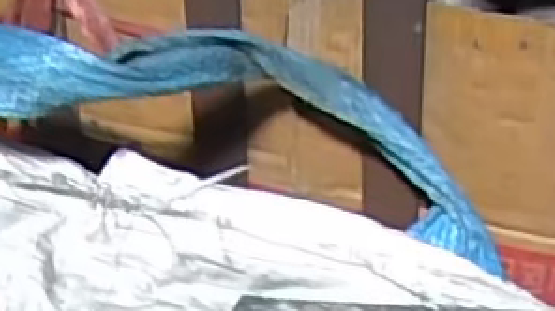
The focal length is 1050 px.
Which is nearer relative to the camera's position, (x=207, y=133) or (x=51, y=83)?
(x=51, y=83)

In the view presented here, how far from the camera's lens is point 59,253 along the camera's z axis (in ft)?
2.157

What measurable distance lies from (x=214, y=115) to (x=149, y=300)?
15.1 cm

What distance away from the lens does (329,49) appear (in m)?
0.677

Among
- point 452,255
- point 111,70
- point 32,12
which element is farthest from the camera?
point 32,12

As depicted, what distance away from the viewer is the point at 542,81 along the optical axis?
0.629 metres

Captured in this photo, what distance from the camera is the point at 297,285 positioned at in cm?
65.9

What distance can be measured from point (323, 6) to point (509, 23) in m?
0.117

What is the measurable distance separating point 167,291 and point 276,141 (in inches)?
5.36

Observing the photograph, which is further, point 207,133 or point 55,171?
point 207,133

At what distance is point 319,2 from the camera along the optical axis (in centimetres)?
65.6

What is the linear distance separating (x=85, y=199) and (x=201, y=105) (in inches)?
4.56

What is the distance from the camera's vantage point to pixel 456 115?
25.93 inches

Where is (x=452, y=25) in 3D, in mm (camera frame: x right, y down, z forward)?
(103, -77, 620)

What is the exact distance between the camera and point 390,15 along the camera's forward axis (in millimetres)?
644

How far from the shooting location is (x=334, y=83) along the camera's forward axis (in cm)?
64.2

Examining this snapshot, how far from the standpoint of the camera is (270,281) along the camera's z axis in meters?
0.659

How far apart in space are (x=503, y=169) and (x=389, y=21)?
120 mm

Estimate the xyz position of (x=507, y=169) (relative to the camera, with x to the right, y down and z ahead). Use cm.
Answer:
(14.6, 0.9, 66.5)

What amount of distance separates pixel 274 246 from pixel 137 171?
0.101m

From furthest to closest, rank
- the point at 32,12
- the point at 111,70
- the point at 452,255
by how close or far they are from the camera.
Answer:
the point at 32,12, the point at 452,255, the point at 111,70

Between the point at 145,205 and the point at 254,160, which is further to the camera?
the point at 254,160

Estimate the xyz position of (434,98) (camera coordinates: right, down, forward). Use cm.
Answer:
(9.8, -3.6, 65.9)
